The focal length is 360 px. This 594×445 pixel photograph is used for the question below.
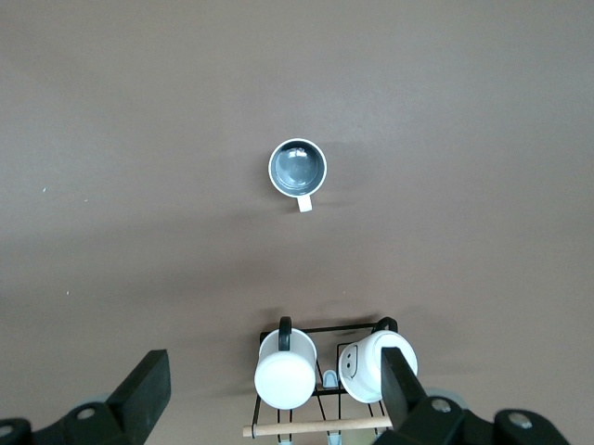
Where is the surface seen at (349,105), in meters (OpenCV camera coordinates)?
(0.081, -0.193, 0.582)

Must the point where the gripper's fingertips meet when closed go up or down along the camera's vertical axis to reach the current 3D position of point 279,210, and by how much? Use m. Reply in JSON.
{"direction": "up", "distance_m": 0.082}

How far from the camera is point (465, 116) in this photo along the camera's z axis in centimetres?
58.5

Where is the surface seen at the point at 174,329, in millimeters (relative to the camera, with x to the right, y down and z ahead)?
(-230, 194, 656)

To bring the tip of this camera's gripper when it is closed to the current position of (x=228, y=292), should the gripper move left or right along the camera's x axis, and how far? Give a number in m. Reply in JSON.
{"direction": "left", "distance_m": 0.115}

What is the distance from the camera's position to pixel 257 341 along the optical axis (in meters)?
0.660

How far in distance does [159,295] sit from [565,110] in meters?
0.759

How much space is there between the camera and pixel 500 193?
60.9 centimetres

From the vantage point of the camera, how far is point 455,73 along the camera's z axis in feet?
1.876

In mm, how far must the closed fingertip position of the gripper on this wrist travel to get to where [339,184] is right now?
467

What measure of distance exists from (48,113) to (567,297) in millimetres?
952

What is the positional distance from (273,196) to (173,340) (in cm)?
32.8

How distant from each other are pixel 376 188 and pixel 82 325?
586 millimetres

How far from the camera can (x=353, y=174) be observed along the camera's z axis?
0.604 m

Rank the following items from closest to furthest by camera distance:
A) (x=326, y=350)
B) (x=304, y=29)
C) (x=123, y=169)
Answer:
(x=304, y=29)
(x=123, y=169)
(x=326, y=350)

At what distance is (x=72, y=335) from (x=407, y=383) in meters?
0.723

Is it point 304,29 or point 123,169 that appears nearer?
point 304,29

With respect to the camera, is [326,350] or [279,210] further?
[326,350]

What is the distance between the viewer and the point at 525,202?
61.1cm

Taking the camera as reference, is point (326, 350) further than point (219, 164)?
Yes

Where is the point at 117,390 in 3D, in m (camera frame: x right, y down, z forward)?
(-0.060, 0.055, 0.118)

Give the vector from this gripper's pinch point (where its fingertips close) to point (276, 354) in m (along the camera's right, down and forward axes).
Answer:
(-0.022, 0.125, 0.341)

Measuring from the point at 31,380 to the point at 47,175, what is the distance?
39.4cm

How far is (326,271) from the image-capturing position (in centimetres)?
63.5

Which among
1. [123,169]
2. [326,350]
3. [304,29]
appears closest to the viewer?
[304,29]

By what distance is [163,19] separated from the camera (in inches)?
21.93

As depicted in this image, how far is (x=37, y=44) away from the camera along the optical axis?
56.4cm
